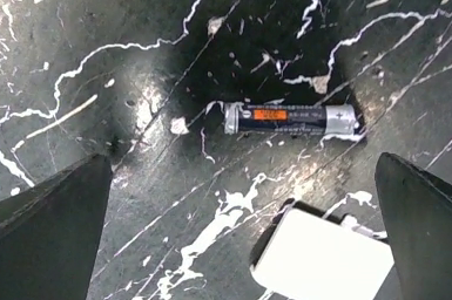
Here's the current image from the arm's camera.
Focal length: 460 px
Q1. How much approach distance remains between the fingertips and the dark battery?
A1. 1.2 centimetres

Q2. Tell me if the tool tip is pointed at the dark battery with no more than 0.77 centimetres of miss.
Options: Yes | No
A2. No

